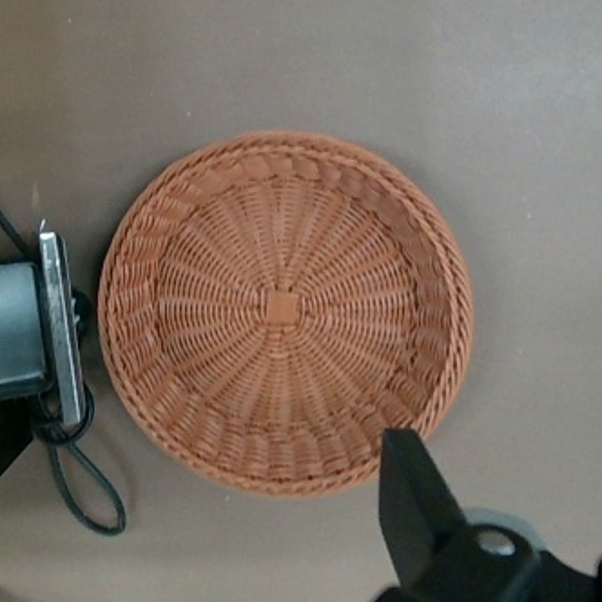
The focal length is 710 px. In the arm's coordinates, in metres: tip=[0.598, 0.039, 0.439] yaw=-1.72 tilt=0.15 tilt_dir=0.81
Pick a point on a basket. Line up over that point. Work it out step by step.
Basket: pixel (285, 309)
Going straight down, the gripper lands at: (277, 235)
Error right in the image ≈ 0.005 m
Error up in the image ≈ -0.062 m
Image right, in the arm's axes = (cos(yaw), sin(yaw)) = (cos(-1.72), sin(-1.72)) = (-0.149, -0.989)
Image up, in the arm's axes = (-sin(yaw), cos(yaw)) = (0.989, -0.149)
Move = error right × image right + error up × image up = 0.005 × (-0.149, -0.989) + (-0.062) × (0.989, -0.149) = (-0.062, 0.004) m
Target = tip + move = (0.598, 0.039) + (-0.062, 0.004) = (0.536, 0.043) m
Distance to move = √((-0.062)² + 0.004²) = 0.062 m
Lined up before moving (within 0.02 m)? 0.062 ≥ 0.02, so no
